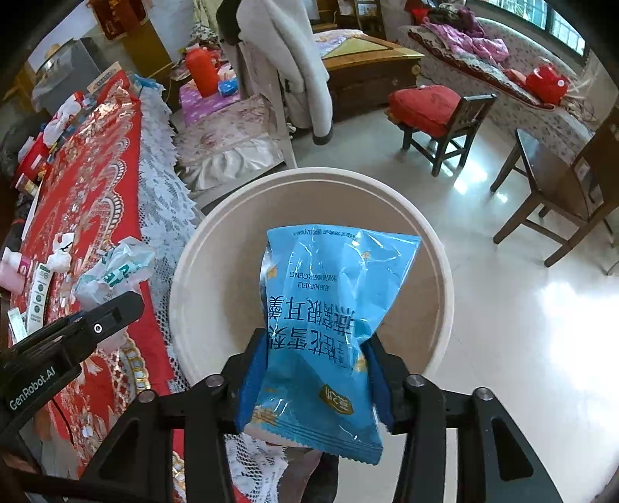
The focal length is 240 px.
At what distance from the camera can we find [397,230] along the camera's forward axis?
0.23 metres

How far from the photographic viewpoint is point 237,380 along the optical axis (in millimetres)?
76

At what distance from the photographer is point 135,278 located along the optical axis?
12.3cm

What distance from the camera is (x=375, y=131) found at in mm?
1200

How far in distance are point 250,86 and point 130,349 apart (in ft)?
3.33

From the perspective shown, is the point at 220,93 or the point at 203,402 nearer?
the point at 203,402

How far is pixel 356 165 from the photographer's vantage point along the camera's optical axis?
111.8 cm

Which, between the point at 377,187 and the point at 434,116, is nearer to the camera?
the point at 377,187

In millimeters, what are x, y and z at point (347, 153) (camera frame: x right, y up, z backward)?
(196, 655, -1155)

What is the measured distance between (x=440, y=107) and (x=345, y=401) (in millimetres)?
1167

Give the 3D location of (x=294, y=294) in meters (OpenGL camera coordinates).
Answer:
(-0.008, -0.009, -0.114)

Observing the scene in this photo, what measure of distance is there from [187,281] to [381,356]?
207mm

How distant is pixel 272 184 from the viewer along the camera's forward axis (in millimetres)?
245

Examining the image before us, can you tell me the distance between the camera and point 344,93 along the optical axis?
3.545ft

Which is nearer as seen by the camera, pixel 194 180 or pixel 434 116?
pixel 194 180

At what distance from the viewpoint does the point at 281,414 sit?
93 mm

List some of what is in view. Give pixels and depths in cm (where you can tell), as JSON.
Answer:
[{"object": "wooden chair", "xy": [561, 186]}, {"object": "blue snack packet", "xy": [329, 302], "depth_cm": 10.5}]

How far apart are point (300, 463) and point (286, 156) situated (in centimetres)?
81.9
